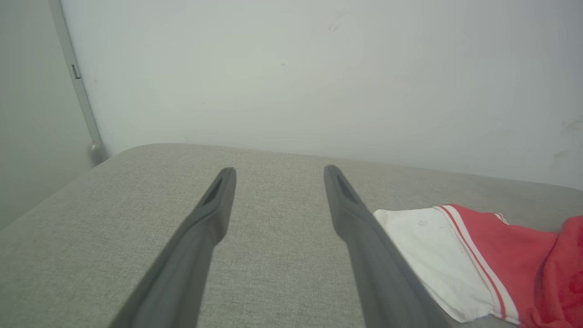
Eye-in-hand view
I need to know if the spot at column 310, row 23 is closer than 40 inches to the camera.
yes

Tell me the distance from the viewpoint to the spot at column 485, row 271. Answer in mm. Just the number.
235

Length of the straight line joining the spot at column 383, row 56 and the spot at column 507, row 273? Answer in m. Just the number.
0.479

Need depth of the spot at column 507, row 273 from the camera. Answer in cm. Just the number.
22.8

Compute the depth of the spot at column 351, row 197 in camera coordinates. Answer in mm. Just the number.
84

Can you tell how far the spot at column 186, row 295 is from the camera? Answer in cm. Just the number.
5.7

